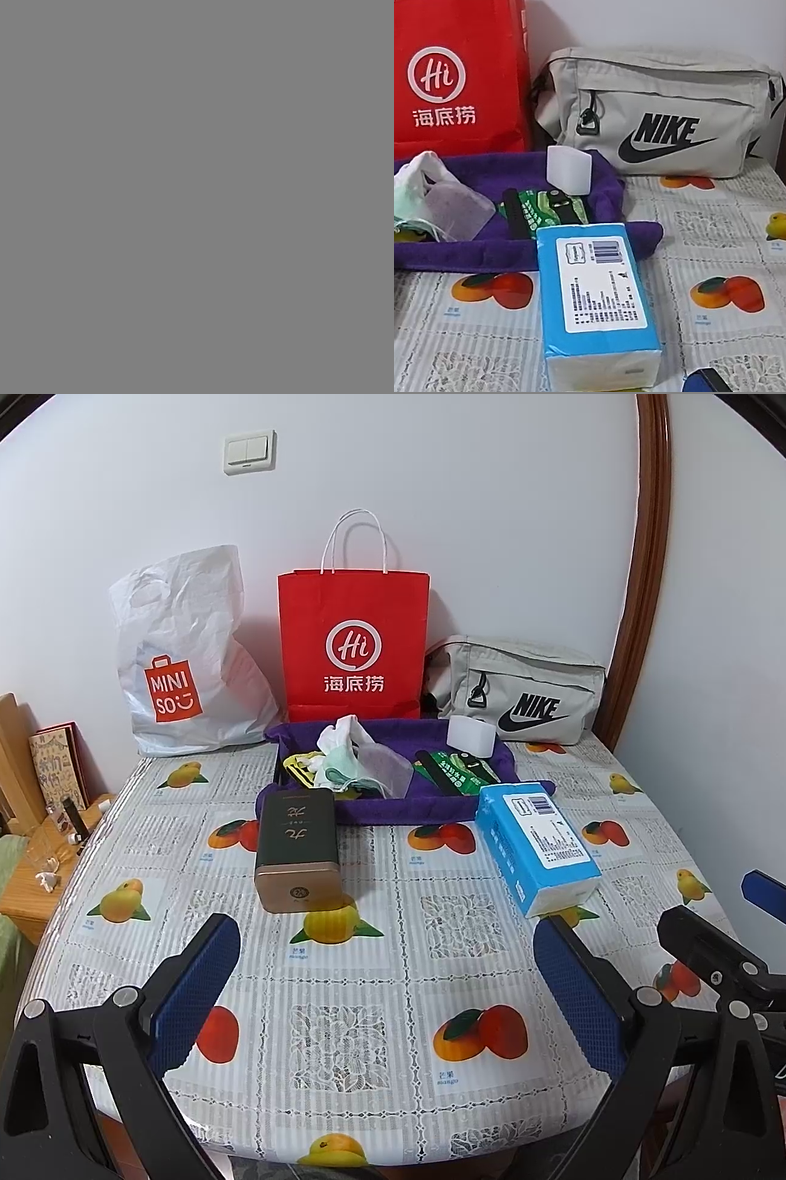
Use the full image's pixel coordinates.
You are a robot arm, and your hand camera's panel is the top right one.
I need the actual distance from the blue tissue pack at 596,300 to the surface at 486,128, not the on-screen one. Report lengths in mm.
Around 358mm.
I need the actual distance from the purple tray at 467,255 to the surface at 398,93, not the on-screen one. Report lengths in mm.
Around 299mm.
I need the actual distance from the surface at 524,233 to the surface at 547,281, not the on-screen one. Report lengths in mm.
Around 128mm.
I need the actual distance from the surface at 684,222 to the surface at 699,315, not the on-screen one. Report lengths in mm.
Around 162mm.
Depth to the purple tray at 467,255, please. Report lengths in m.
Around 0.431m.
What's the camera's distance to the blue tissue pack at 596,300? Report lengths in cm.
Around 33.8cm.
